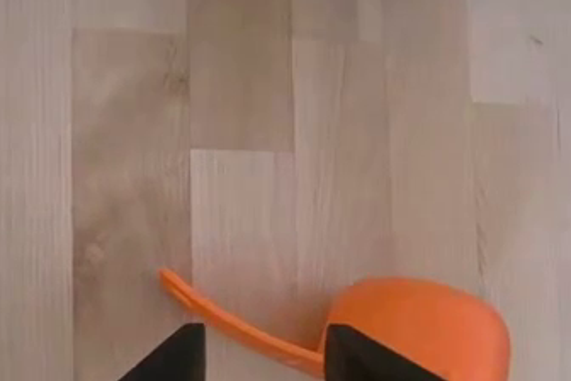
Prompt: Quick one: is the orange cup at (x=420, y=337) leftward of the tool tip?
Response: No.

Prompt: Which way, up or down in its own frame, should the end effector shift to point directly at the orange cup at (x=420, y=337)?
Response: You'd move down.

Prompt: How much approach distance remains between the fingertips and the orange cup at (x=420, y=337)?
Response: I'd say 6.8 centimeters.

